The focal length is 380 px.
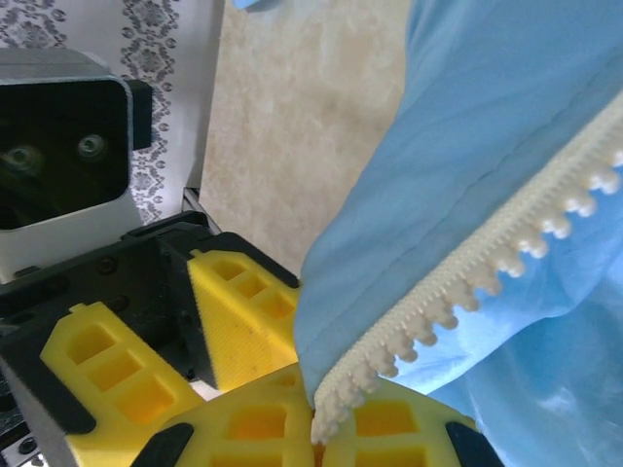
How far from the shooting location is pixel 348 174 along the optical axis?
296 millimetres

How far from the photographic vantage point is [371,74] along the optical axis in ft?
0.889

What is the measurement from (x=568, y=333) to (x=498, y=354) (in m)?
0.034

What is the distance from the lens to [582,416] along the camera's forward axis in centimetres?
15.8

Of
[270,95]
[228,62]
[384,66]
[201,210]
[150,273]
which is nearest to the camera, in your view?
[150,273]

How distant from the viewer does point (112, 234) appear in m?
0.142

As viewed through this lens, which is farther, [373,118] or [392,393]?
[373,118]

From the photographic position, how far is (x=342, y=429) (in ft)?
0.201

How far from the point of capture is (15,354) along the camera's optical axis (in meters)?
0.095

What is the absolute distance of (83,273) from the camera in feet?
0.405

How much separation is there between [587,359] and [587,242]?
4.9 cm

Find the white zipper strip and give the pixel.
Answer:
[487,253]

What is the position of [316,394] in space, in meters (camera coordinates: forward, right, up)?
(0.063, 0.001, -0.026)

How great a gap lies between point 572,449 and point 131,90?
0.723 ft

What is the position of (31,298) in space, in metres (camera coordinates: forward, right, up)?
(0.114, -0.085, -0.018)

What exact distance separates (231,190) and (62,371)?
1.327 feet

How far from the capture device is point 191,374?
0.532 feet

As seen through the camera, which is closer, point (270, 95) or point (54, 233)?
point (54, 233)
